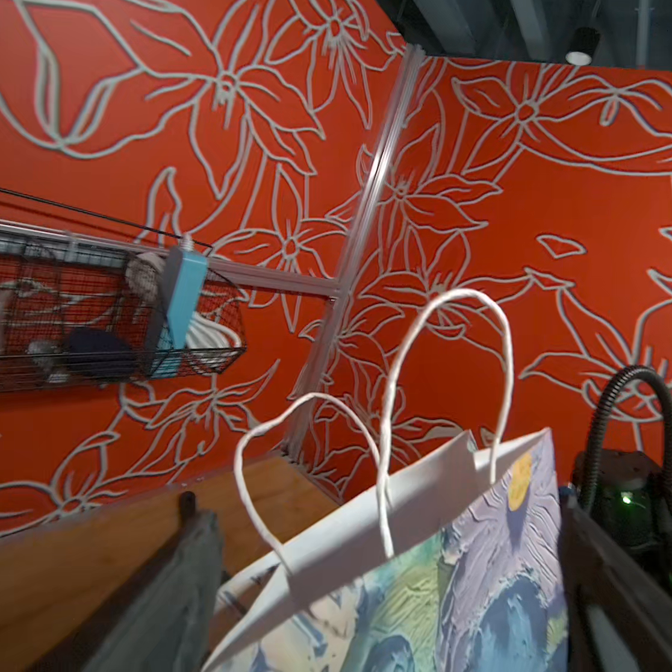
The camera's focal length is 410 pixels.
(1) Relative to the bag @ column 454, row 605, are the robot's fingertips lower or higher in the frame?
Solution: Higher.
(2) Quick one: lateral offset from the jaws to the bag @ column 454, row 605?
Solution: Right: 1.1 inches.
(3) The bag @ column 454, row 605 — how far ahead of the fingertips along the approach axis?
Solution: 1.2 inches.
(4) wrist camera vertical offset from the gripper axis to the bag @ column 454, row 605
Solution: Down: 3.5 inches.
